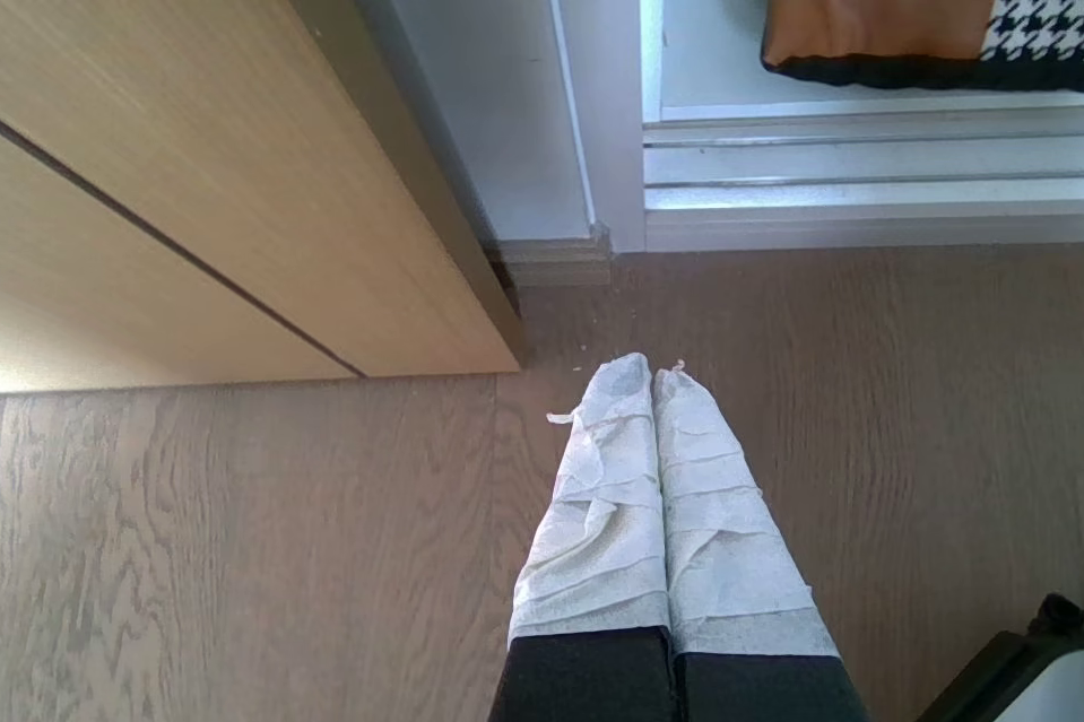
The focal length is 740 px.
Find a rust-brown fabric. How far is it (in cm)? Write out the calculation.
Location: (942, 35)
Opposite edges: (765, 32), (985, 32)
Apparent size = 985 - 765 = 220 px
Physical size ≈ 17.5 cm
Distance = focal length * physical size / apparent size = 740 * 17.5 / 220 = 58.9 cm
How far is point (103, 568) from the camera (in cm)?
70.8
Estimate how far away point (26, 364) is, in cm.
65.3
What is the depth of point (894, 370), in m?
0.689
